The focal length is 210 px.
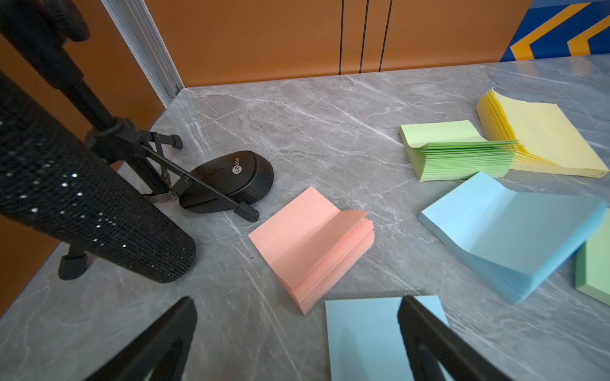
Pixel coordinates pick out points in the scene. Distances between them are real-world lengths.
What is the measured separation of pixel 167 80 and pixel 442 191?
1.594ft

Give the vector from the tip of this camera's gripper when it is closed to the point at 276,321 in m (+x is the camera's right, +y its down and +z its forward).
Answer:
(-0.015, 0.038, 0.055)

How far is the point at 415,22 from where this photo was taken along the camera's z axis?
343 millimetres

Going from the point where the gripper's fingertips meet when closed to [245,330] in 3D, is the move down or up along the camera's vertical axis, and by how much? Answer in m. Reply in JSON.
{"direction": "down", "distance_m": 0.043}

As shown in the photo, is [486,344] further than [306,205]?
No

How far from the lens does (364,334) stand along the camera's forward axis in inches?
5.25

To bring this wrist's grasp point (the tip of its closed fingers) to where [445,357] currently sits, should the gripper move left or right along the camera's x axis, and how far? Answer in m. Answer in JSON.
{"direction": "right", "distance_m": 0.049}

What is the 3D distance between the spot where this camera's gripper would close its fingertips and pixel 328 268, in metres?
0.055

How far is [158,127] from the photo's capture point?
329 millimetres

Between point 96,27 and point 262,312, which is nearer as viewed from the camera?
point 262,312

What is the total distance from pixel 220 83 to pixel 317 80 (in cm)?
20.6

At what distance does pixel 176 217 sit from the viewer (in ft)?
0.708

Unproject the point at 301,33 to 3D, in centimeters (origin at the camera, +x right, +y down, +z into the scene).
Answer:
(0.5, -24.5, 36.5)

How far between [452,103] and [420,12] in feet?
0.523

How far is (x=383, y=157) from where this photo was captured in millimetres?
236

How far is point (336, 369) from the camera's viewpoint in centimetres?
12.4

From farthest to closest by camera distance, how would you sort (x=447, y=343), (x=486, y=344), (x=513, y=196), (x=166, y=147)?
(x=166, y=147), (x=513, y=196), (x=486, y=344), (x=447, y=343)

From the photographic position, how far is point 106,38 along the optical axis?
317 mm

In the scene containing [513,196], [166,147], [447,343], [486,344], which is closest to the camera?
[447,343]

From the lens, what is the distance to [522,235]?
0.469ft

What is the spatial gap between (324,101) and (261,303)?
0.267 metres

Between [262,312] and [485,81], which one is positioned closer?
[262,312]

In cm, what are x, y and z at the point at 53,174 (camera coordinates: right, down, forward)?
(-10.2, -0.5, 8.9)

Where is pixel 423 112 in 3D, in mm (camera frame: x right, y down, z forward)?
(163, -91, 278)

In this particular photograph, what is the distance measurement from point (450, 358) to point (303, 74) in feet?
1.413

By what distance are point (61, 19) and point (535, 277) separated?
0.970 ft

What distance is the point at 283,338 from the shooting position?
0.471 feet
